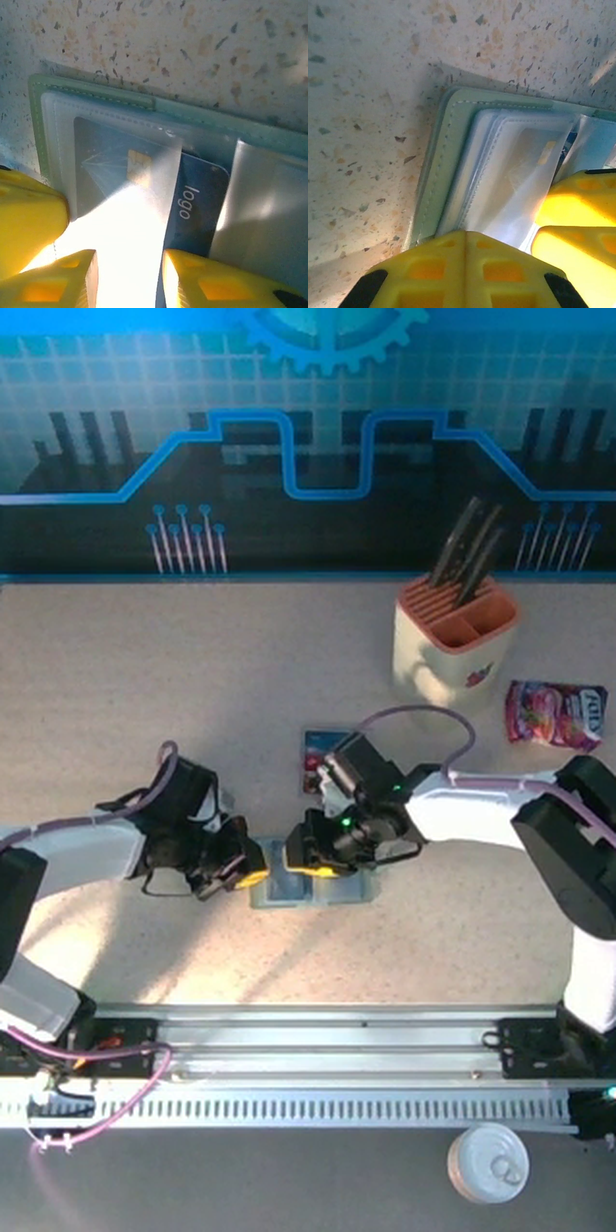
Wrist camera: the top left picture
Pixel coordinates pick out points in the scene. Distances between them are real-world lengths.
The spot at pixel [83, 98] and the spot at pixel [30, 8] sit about 0.044 m from each other.
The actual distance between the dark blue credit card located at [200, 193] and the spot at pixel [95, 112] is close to 0.043 m.
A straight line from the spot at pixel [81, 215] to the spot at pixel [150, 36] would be 0.077 m long.
